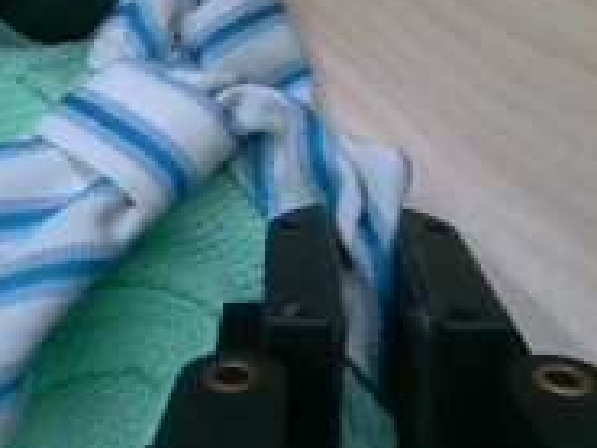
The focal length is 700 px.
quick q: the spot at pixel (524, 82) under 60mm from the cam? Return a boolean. false
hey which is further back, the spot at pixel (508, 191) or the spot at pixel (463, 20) the spot at pixel (463, 20)
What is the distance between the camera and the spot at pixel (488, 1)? approximately 146mm
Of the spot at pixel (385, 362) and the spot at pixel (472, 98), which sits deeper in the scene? the spot at pixel (472, 98)
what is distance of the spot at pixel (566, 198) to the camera approximately 121mm
